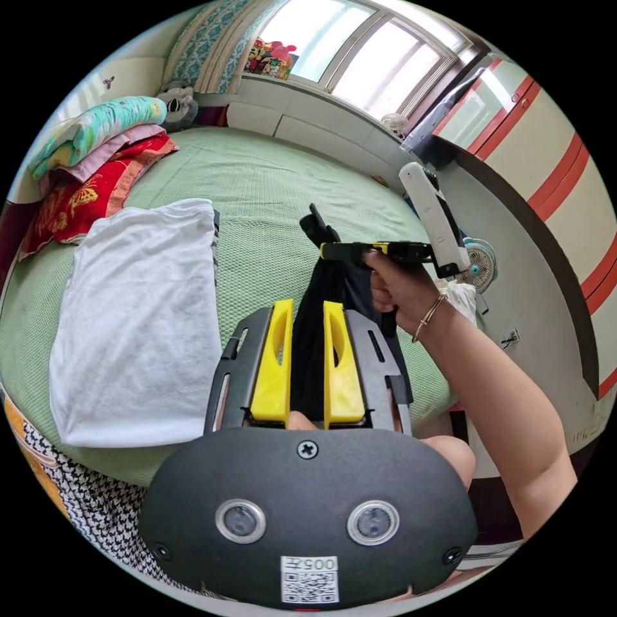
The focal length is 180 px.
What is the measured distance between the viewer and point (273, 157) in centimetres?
61.7

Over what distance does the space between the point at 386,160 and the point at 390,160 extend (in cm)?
3.6

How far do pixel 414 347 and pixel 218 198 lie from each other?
1.976 feet

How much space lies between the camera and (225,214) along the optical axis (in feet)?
1.090

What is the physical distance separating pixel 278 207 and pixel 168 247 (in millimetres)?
303

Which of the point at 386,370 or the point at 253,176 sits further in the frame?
the point at 253,176

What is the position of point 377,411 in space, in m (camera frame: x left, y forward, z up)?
(-0.026, 0.062, -0.039)

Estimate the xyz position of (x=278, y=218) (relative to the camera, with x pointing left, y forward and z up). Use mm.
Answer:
(78, 390, 223)

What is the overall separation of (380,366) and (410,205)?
5.130 ft

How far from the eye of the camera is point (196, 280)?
198 millimetres

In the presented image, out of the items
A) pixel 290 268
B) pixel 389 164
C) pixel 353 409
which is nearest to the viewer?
pixel 353 409

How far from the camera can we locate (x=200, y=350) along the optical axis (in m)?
0.179

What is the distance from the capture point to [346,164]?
1.032 meters

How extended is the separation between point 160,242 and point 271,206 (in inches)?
11.61

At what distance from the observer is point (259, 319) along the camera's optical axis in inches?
4.00

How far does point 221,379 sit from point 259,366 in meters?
0.019

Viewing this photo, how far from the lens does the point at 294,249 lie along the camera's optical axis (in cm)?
36.6

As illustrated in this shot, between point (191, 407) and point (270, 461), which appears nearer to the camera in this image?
point (270, 461)

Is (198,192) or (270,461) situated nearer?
(270,461)

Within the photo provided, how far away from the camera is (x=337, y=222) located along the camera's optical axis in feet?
1.624

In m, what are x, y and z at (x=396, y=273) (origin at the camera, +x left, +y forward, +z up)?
(-0.097, 0.188, 0.045)

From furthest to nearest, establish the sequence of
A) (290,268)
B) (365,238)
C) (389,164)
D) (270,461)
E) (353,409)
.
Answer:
1. (389,164)
2. (365,238)
3. (290,268)
4. (353,409)
5. (270,461)

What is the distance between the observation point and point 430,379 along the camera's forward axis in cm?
36.8
